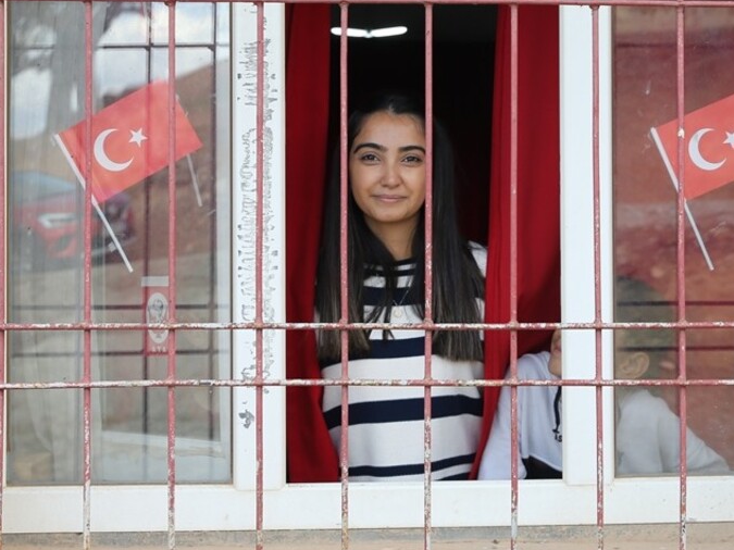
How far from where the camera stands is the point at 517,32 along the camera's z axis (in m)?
2.59

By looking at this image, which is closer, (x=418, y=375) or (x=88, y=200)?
(x=88, y=200)

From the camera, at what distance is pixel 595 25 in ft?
7.57

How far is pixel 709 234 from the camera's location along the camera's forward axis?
2.71 meters

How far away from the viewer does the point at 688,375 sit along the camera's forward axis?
9.02 ft

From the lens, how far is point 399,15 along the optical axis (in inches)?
235

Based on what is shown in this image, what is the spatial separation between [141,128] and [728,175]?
1295mm

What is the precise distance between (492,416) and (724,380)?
789 millimetres

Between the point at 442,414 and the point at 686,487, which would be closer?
the point at 686,487

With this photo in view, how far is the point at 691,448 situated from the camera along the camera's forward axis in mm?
2716

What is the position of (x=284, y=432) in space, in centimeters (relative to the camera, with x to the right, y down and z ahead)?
(-18, 34, 268)

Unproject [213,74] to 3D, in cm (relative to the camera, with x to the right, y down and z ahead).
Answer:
(-34, -44, 269)

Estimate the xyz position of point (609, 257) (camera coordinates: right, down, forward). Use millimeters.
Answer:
(532, -39, 2677)

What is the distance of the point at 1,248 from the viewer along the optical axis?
238cm

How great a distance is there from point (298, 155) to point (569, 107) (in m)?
0.73

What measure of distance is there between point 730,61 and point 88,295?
147 cm

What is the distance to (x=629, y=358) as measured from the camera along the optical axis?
274cm

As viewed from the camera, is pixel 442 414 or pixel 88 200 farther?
pixel 442 414

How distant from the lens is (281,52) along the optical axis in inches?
104

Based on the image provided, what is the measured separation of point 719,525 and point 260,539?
100 cm

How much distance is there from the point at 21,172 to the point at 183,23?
0.48 m
